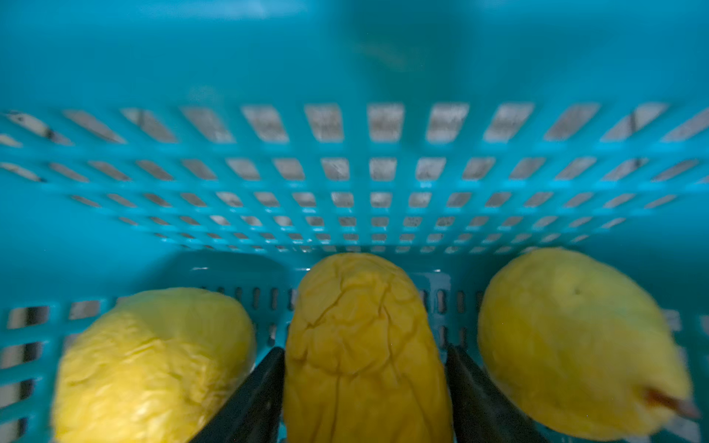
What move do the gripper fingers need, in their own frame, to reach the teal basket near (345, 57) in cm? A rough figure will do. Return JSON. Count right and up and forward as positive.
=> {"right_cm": 0, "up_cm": 9, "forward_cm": -2}
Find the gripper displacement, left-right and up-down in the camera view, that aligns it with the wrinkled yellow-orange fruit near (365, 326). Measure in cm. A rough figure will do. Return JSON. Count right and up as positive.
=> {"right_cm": 0, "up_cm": 3}
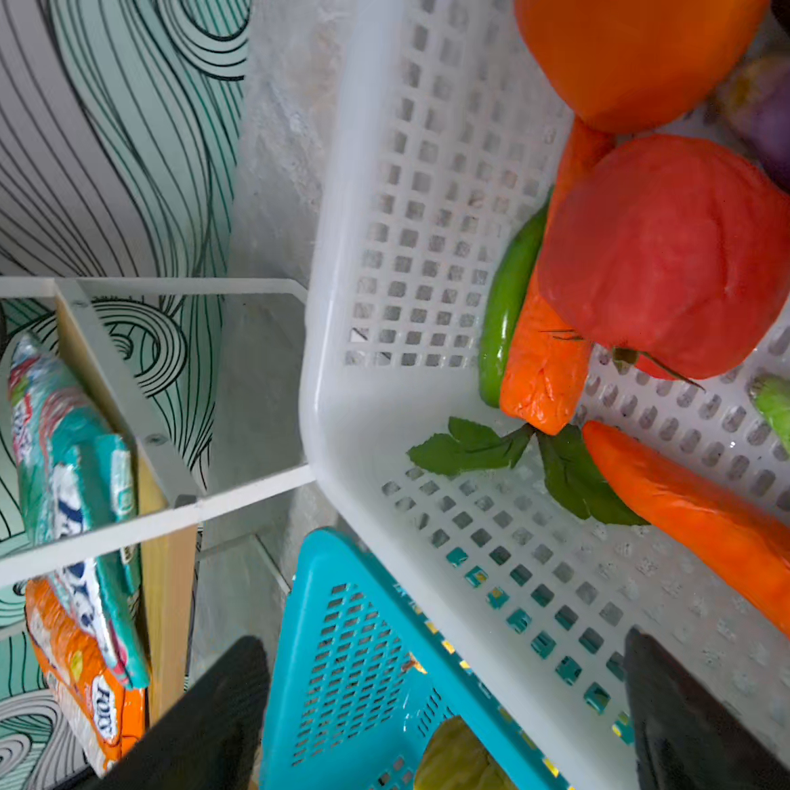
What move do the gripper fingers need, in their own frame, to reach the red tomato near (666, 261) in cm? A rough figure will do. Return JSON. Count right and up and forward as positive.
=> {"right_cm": 6, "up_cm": 6, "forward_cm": 6}
